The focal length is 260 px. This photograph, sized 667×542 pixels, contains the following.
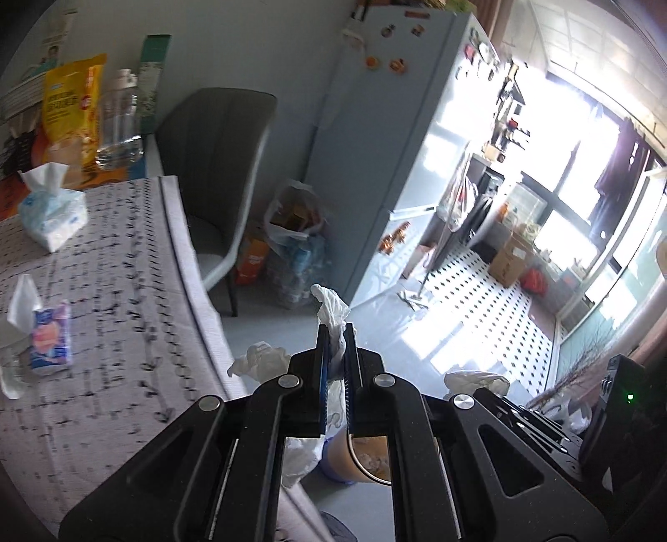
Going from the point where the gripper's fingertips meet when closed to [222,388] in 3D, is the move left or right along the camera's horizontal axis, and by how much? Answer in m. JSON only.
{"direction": "left", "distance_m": 0.093}

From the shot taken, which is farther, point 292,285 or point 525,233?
point 525,233

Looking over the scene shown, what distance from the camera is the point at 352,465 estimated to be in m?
0.452

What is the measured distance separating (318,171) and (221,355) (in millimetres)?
1088

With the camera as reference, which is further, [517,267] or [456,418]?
[517,267]

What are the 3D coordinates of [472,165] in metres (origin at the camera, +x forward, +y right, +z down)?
(1.350, 0.875, -0.641)

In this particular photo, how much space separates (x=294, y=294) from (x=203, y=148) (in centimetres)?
73.7

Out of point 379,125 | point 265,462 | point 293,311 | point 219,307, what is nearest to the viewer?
point 265,462

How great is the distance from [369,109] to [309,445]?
1035mm

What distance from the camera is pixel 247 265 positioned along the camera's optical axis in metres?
1.150

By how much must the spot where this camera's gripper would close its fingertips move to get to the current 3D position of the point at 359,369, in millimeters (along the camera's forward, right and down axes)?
(-41, 10, 3)

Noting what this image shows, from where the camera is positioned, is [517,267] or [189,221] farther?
[517,267]

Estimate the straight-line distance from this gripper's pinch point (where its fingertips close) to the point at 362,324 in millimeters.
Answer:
1177

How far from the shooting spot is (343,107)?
935 millimetres

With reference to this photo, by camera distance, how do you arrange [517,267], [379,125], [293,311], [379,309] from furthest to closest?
[517,267]
[379,309]
[293,311]
[379,125]

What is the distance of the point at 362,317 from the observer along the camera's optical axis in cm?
130.5

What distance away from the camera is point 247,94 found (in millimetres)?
649

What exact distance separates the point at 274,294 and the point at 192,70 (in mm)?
1068

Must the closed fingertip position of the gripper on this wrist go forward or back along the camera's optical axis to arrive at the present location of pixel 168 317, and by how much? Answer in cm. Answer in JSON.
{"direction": "forward", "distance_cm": 8.0}

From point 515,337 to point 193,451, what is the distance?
2119mm

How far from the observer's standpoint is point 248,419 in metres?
0.059

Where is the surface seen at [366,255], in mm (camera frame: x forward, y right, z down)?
(1098, 144, -53)

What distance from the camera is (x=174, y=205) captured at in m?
0.359

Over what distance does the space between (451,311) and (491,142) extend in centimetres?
207.8

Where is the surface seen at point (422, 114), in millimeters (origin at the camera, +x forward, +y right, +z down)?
(727, 305, -523)

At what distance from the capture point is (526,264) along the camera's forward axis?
1.904 meters

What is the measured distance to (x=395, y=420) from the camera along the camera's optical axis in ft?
0.197
